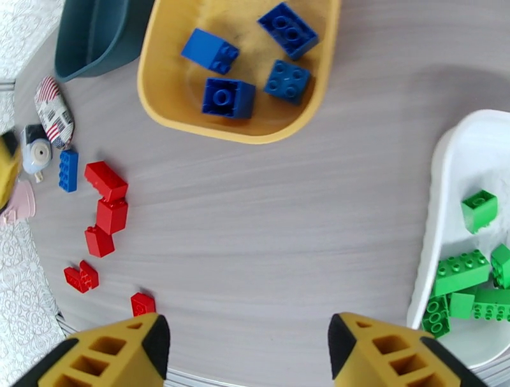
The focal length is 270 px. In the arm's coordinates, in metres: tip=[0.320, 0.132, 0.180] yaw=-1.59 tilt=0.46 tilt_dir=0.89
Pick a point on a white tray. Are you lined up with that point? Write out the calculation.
White tray: at (472, 154)
Going straight down, the gripper lands at: (323, 214)
Offset right in the image: about 0.148 m
Offset up in the image: about 0.065 m
Image right, in the arm's axes = (cos(yaw), sin(yaw)) = (cos(-1.59), sin(-1.59)) = (-0.019, -1.000)
Image up, in the arm's axes = (-sin(yaw), cos(yaw)) = (1.000, -0.019)
Move = offset right * image right + offset up * image up = 0.148 * (-0.019, -1.000) + 0.065 * (1.000, -0.019) = (0.062, -0.149) m
Target = tip + move = (0.320, 0.132) + (0.062, -0.149) = (0.382, -0.017) m
Length of the move = sqrt(0.062^2 + (-0.149)^2) = 0.161 m
Lined up (within 0.02 m)? 0.161 >= 0.02, so no
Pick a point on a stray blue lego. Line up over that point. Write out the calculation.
Stray blue lego: at (287, 28)
Going straight down, the gripper lands at: (323, 214)
Offset right in the image: about -0.024 m
Offset up in the image: about 0.166 m
Image right, in the arm's axes = (cos(yaw), sin(yaw)) = (cos(-1.59), sin(-1.59)) = (-0.019, -1.000)
Image up, in the arm's axes = (-sin(yaw), cos(yaw)) = (1.000, -0.019)
Move = offset right * image right + offset up * image up = -0.024 * (-0.019, -1.000) + 0.166 * (1.000, -0.019) = (0.166, 0.021) m
Target = tip + move = (0.320, 0.132) + (0.166, 0.021) = (0.486, 0.153) m
Length of the move = sqrt(0.166^2 + 0.021^2) = 0.167 m
Lined up to begin with (within 0.02 m)? 0.167 >= 0.02, so no
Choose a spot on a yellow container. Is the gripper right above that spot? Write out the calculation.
Yellow container: at (171, 81)
Going straight down, the gripper lands at: (323, 214)
Offset right in the image: about -0.143 m
Offset up in the image: about 0.131 m
Image right, in the arm's axes = (cos(yaw), sin(yaw)) = (cos(-1.59), sin(-1.59)) = (-0.019, -1.000)
Image up, in the arm's axes = (-sin(yaw), cos(yaw)) = (1.000, -0.019)
Move = offset right * image right + offset up * image up = -0.143 * (-0.019, -1.000) + 0.131 * (1.000, -0.019) = (0.134, 0.141) m
Target = tip + move = (0.320, 0.132) + (0.134, 0.141) = (0.454, 0.273) m
Length of the move = sqrt(0.134^2 + 0.141^2) = 0.195 m
Lined up (within 0.02 m)? 0.195 >= 0.02, so no
